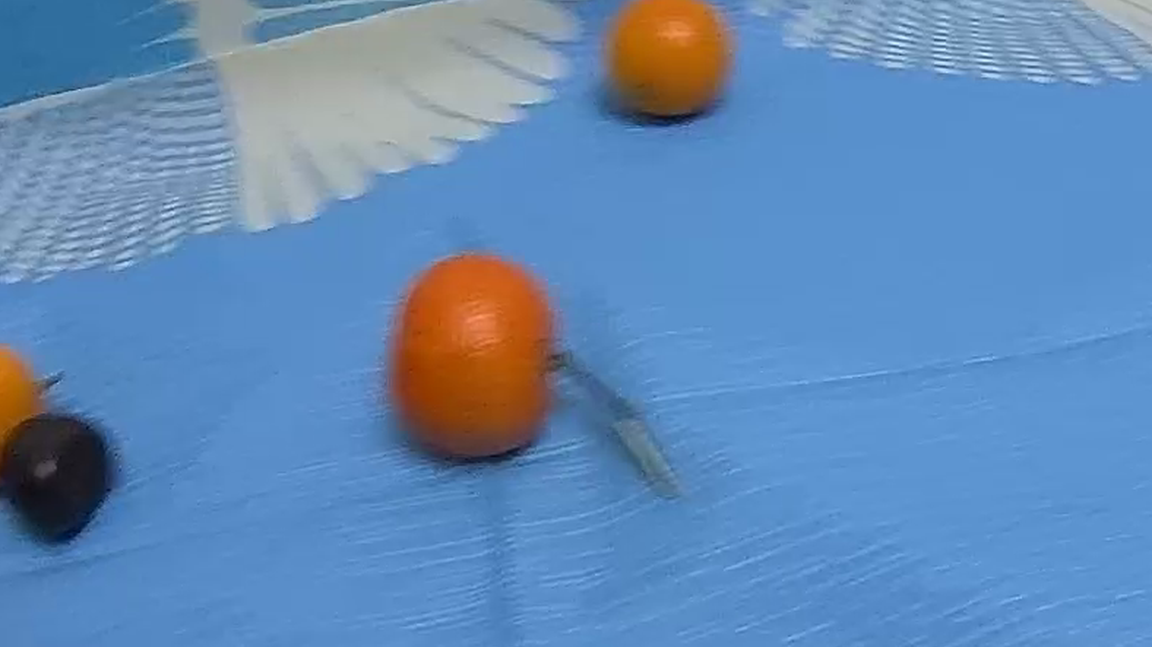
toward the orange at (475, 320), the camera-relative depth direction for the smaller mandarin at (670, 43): closer
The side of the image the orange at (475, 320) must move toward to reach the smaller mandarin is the right.
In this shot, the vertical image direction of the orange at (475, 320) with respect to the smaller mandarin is down.
